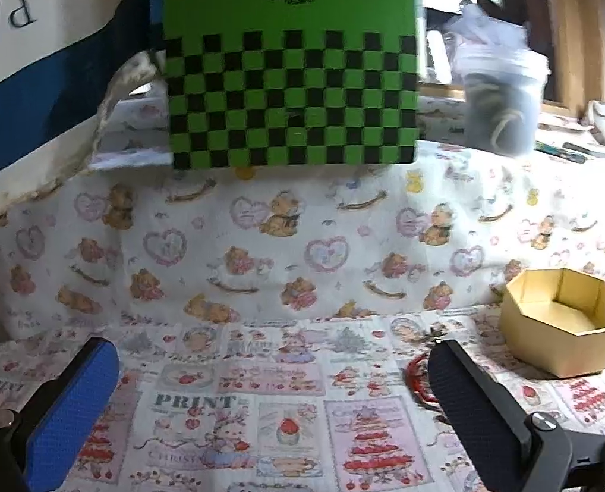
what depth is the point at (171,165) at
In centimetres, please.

about 26.0 centimetres

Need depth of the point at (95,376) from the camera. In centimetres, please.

about 8.5 centimetres

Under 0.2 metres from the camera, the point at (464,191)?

no

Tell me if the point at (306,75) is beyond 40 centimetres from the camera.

no

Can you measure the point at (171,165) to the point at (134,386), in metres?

about 0.167 metres

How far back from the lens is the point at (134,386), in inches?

about 8.8 inches

